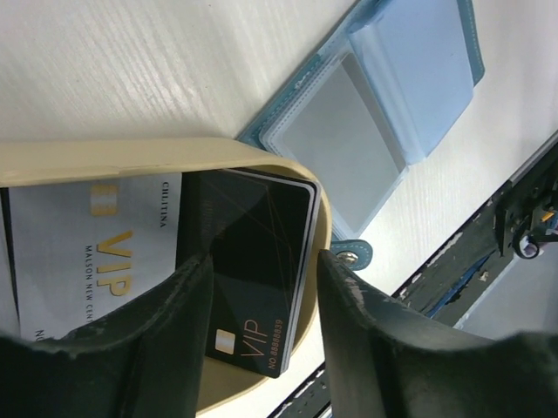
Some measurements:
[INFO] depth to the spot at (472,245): 0.348 meters
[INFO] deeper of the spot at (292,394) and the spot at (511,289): The spot at (511,289)
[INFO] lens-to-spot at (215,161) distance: 0.109 meters
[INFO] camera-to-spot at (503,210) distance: 0.347 meters
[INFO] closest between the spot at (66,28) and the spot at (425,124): The spot at (66,28)
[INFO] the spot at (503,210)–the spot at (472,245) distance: 0.042 meters
